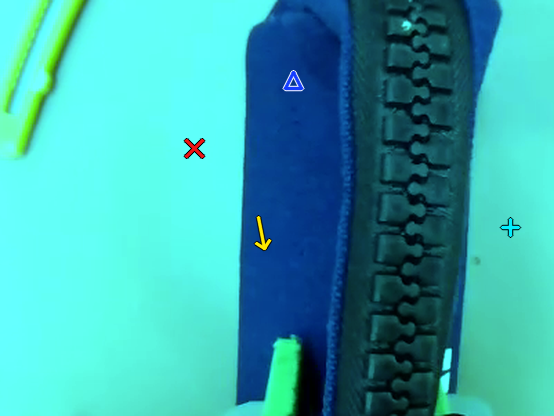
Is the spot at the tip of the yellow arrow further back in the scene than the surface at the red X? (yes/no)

no

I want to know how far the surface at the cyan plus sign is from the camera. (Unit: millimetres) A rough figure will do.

Depth: 185 mm.

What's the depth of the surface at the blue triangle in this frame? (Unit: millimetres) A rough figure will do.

Roughly 162 mm from the viewpoint.

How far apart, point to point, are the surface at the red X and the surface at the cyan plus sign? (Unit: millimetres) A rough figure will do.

Close to 131 mm.

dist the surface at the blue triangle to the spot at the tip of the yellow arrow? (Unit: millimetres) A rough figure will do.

approx 57 mm

